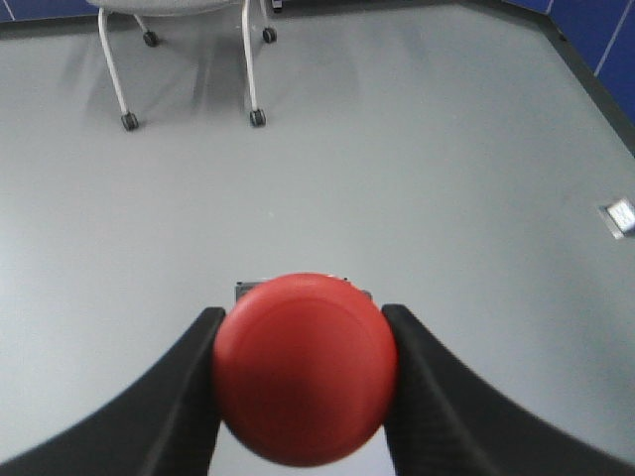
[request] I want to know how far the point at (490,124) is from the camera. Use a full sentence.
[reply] The camera is separated from the point at (490,124) by 1.63 m.
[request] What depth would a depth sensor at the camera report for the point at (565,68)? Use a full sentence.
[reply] The depth of the point at (565,68) is 1.81 m.
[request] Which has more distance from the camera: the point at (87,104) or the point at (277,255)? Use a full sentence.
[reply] Of the pair the point at (277,255) and the point at (87,104), the one farther out is the point at (87,104).
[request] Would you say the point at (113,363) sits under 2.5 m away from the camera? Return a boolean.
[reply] true
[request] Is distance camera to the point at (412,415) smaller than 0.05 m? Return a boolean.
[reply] false
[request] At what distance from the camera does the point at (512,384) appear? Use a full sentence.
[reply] As far as I can tell, the point at (512,384) is 1.09 m from the camera.
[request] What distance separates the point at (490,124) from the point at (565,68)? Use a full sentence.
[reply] The vector from the point at (490,124) to the point at (565,68) has a length of 0.45 m.
